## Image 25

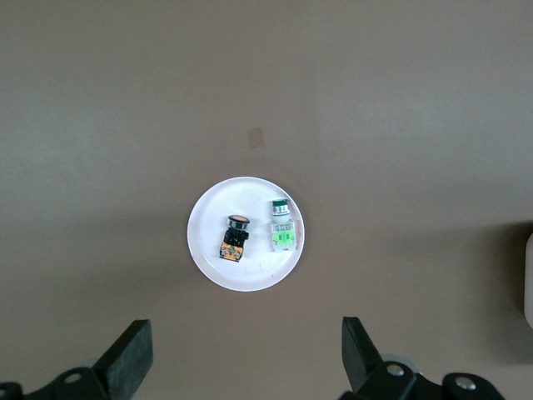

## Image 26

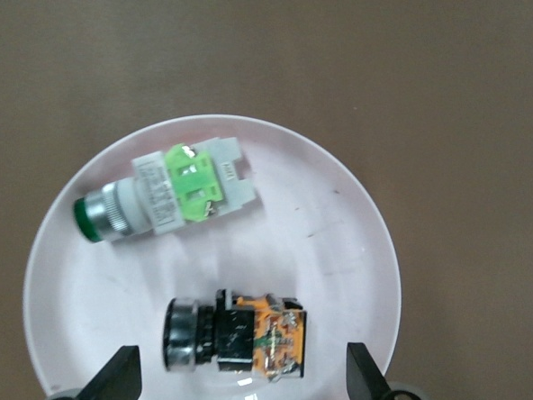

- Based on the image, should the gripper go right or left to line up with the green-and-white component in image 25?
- right
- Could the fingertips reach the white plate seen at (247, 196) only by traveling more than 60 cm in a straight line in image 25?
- no
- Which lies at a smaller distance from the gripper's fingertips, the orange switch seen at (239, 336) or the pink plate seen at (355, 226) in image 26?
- the orange switch
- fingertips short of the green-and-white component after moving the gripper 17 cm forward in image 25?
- yes
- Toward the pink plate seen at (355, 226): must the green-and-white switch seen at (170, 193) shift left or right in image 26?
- right
